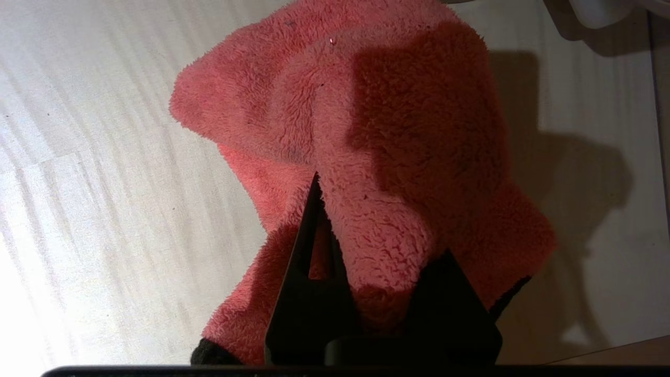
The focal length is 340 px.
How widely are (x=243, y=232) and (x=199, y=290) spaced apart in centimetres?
4.5

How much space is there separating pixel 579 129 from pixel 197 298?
234 mm

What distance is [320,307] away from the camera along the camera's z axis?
73 mm

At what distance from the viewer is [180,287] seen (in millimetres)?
197

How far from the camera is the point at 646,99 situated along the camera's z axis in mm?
175

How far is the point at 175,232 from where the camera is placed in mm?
191

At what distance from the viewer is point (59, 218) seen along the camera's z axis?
7.49 inches

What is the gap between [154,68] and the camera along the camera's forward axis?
0.575 feet

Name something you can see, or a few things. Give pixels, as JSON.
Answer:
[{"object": "red cloth", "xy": [366, 136]}]

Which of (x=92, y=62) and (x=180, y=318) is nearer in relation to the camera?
(x=92, y=62)

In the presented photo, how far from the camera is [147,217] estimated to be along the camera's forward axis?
189mm

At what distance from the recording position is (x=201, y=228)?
190mm

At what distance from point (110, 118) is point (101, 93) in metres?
0.014

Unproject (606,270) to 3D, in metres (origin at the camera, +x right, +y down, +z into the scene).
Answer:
(0.156, 0.047, 0.192)

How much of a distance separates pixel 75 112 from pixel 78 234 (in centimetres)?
6.9

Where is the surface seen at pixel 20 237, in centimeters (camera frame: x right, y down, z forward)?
(-18.2, 2.8, 19.2)

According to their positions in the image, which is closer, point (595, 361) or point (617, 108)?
point (617, 108)
